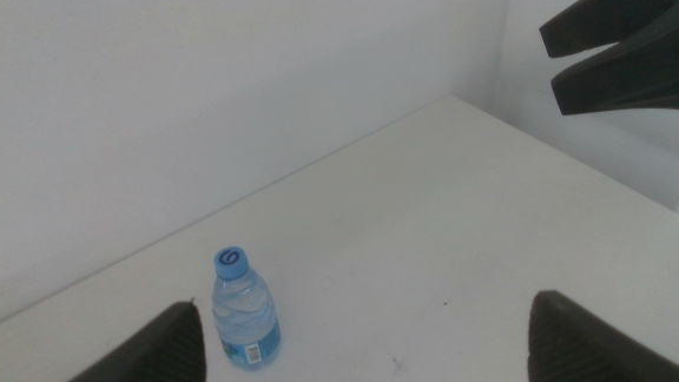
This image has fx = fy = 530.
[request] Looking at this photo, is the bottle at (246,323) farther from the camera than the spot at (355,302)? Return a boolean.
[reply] false
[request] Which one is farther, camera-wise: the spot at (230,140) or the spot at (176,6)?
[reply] the spot at (230,140)
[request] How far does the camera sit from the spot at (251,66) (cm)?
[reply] About 71.8 centimetres.
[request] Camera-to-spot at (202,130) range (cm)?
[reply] Depth: 72.1 centimetres.
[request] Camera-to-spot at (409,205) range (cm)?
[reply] The camera is 79.8 centimetres from the spot at (409,205).
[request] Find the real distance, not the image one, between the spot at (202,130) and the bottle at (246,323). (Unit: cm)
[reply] 29.5 centimetres
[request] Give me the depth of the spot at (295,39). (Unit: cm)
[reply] About 74.0 centimetres.
